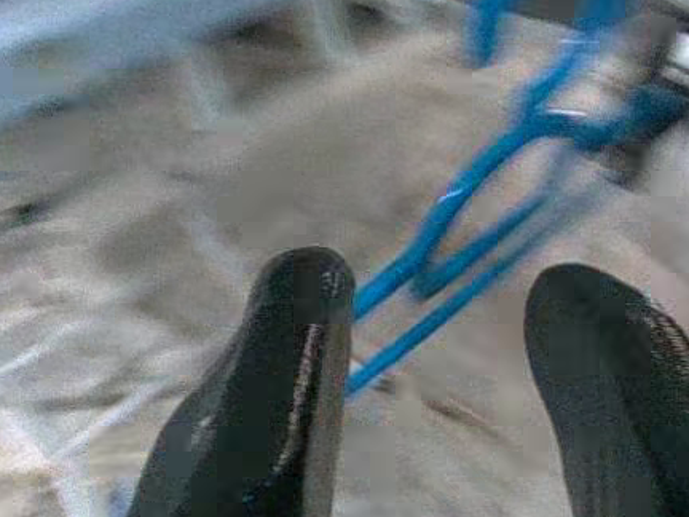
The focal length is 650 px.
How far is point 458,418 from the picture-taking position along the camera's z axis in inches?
37.38

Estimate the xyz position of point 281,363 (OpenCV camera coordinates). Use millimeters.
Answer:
(-6, 11, 68)

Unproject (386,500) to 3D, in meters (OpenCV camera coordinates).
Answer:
(0.059, 0.329, 0.887)

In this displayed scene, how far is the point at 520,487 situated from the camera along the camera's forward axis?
865 mm

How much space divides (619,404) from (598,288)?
0.023 metres

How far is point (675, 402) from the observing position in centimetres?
6.2

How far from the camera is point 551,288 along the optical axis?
0.092 m

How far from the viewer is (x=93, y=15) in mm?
420

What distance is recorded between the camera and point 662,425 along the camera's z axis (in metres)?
0.061

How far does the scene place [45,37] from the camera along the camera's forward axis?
0.407m

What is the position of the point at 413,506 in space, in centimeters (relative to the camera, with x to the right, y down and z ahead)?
(9.4, 33.5, 87.5)

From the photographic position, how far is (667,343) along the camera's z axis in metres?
0.071

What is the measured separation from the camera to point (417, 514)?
86.7cm
